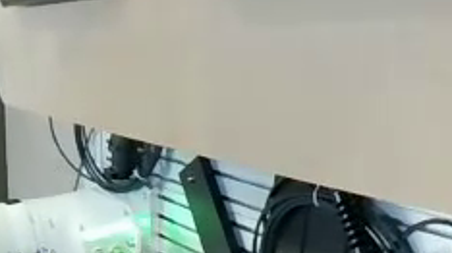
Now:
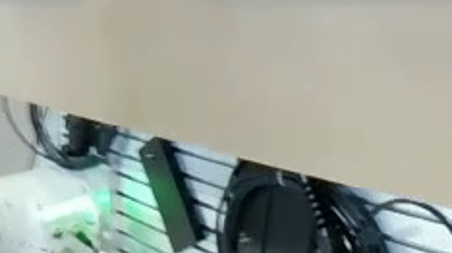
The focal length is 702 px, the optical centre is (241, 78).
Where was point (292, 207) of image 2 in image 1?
[327, 228]
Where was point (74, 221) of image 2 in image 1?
[115, 242]
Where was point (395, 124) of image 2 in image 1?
[418, 137]
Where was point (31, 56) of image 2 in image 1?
[74, 78]
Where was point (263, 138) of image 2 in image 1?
[292, 153]
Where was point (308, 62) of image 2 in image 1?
[335, 77]
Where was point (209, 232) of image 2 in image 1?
out of view
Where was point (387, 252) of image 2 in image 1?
out of view
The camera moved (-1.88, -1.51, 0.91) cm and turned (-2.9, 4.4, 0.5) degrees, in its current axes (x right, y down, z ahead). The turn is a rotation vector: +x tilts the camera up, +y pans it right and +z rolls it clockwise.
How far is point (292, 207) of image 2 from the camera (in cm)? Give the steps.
Match in image 1: (327, 228)
Lens distortion: small
Corrected for the turn = (327, 228) rotated by (2.9, -4.4, -0.5) degrees = (273, 190)
Disparity in x = 273 − 292 = -19 px
Pixels from centre = 273 − 241 = 32 px
Depth = (focal length × move right − pixels from centre × move ahead) / disparity = (702 × (-1.88) − 32 × 0.91) / (-19) = (-1319.76 − 29.12) / (-19) = -1348.88 / (-19) = 71.0 cm
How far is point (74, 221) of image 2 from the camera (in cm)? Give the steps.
Match in image 1: (115, 242)
Lens distortion: too large to triangulate
Depth ≈ 100.4 cm
